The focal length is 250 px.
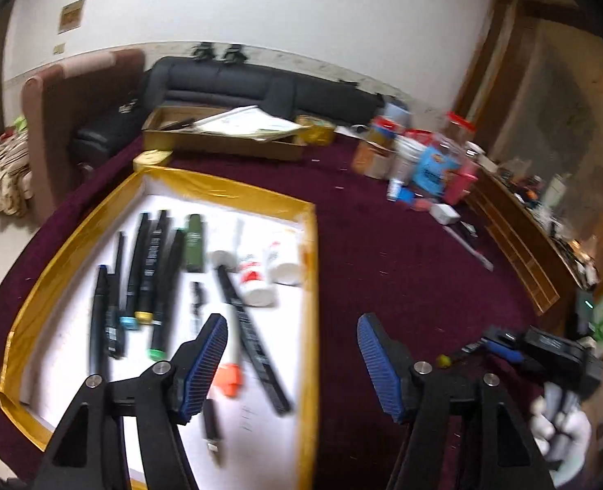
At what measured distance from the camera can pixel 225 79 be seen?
1.235 meters

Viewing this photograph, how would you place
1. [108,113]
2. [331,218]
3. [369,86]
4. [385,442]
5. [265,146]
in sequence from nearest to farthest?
[385,442] → [331,218] → [265,146] → [108,113] → [369,86]

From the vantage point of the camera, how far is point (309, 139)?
611 mm

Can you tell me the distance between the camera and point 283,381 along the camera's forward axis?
0.589 ft

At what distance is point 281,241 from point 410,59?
1920 millimetres

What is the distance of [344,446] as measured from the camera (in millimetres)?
154

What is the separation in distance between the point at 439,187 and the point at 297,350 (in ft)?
1.762

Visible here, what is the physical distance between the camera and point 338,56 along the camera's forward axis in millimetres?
1365

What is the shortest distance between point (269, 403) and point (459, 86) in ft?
7.530

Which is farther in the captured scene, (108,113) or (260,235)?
(108,113)

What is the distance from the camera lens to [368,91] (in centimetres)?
153.4

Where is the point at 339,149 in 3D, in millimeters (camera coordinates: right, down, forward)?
(105, -259, 643)

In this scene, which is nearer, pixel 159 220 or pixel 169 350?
pixel 169 350

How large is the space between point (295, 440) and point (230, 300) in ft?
0.421

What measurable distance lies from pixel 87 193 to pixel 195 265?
216 mm

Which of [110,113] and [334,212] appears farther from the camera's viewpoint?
[110,113]

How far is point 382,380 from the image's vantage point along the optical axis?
0.258 feet

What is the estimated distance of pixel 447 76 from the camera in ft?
4.570

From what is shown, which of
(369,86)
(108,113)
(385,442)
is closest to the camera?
(385,442)

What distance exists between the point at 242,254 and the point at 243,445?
0.170m

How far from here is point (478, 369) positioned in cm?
24.2

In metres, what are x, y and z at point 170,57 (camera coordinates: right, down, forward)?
(-0.854, -1.267, 1.167)

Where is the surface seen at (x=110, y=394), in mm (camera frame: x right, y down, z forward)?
(-64, 50, 56)
